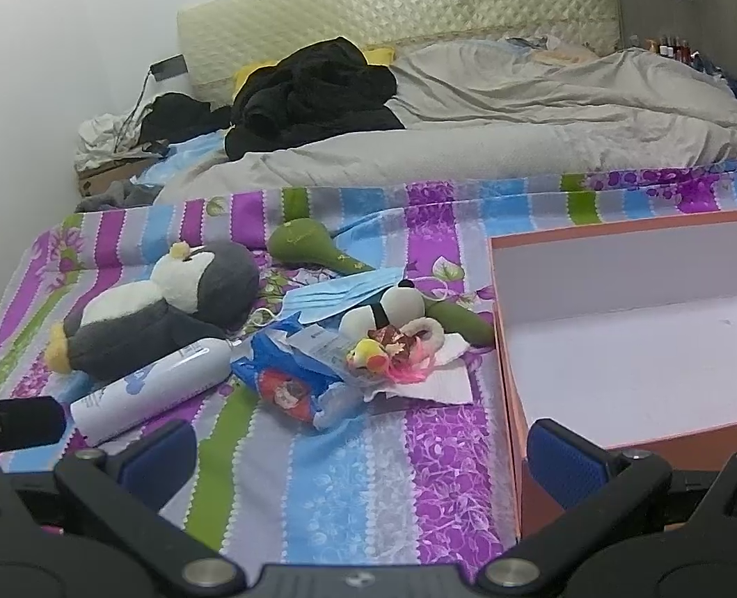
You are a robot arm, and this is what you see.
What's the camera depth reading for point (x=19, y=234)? Approximately 151.6 centimeters
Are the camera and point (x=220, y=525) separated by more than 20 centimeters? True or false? True
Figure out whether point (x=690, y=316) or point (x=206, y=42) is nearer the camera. Point (x=690, y=316)
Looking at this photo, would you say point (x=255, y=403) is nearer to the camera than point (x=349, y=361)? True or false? False
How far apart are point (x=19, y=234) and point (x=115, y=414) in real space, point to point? Approximately 138.5 centimeters
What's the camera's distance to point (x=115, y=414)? Approximately 55.7 centimeters
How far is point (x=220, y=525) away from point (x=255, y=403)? Approximately 17.2 centimeters
